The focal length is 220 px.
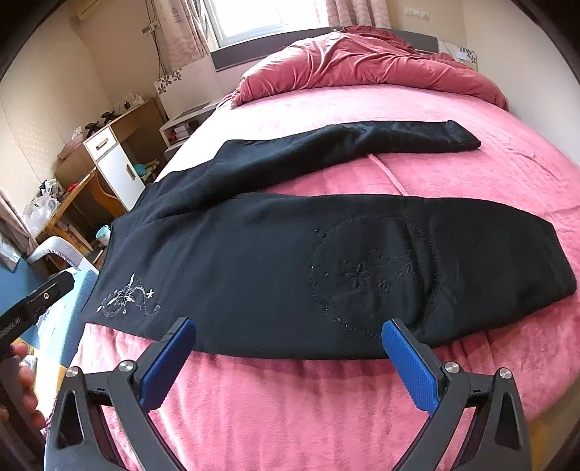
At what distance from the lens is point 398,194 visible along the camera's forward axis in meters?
0.27

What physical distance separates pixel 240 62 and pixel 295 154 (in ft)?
5.17

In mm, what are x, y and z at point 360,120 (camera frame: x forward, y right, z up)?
(467, 182, 330)

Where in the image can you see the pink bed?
(471, 166)

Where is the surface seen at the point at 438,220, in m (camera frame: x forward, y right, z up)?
(0.222, 0.181, 0.038)

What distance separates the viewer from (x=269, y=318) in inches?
8.18

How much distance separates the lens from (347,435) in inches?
5.22

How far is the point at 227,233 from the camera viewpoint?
283 mm

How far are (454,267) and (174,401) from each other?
324 mm

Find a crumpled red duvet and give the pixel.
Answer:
(366,62)

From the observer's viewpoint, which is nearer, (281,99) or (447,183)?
(447,183)

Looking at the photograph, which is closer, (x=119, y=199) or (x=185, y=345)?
(x=185, y=345)

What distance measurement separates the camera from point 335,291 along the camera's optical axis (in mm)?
209

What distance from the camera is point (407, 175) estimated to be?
0.29 metres

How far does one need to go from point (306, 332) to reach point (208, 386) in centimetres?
11.1

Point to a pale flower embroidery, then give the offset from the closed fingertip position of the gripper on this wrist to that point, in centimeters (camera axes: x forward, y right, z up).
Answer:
(126, 297), offset (13.3, -23.8, -3.0)

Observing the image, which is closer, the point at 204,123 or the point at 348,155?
the point at 348,155

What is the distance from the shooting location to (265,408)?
0.16m

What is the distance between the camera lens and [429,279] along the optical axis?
0.19 m

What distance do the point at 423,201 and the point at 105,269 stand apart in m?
0.54
